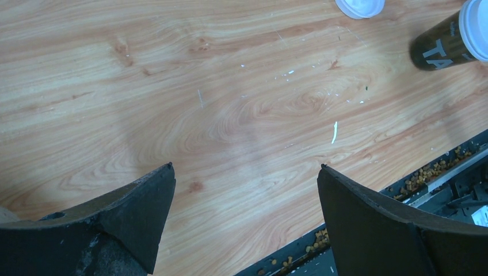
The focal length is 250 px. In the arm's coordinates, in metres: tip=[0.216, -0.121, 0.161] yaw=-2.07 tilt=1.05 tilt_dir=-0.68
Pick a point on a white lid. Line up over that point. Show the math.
White lid: at (473, 18)
Spot straight below the gripper: (206, 171)
Error right in the image ≈ 0.334 m
Error up in the image ≈ 0.208 m
Image right, in the arm's axes = (cos(yaw), sin(yaw)) = (cos(-2.07), sin(-2.07)) = (-0.479, -0.878)
Image up, in the arm's axes = (-sin(yaw), cos(yaw)) = (0.878, -0.479)
Move = error right · image right + error up · image up = 0.334 · (-0.479, -0.878) + 0.208 · (0.878, -0.479) = (0.023, -0.393) m
Target = tip + move = (0.216, -0.121) + (0.023, -0.393) = (0.239, -0.514) m
Length of the move = √(0.023² + (-0.393)²) = 0.394 m
Lined up to begin with (within 0.02 m)? 0.394 ≥ 0.02, so no
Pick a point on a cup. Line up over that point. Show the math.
Cup: at (451, 45)
Spot straight below the gripper: (206, 171)
Error right in the image ≈ 0.340 m
Error up in the image ≈ 0.188 m
Image right, in the arm's axes = (cos(yaw), sin(yaw)) = (cos(-2.07), sin(-2.07)) = (-0.479, -0.878)
Image up, in the arm's axes = (-sin(yaw), cos(yaw)) = (0.878, -0.479)
Move = error right · image right + error up · image up = 0.340 · (-0.479, -0.878) + 0.188 · (0.878, -0.479) = (0.002, -0.389) m
Target = tip + move = (0.216, -0.121) + (0.002, -0.389) = (0.218, -0.510) m
Length of the move = √(0.002² + (-0.389)²) = 0.389 m
Lined up to begin with (within 0.02 m)? 0.389 ≥ 0.02, so no
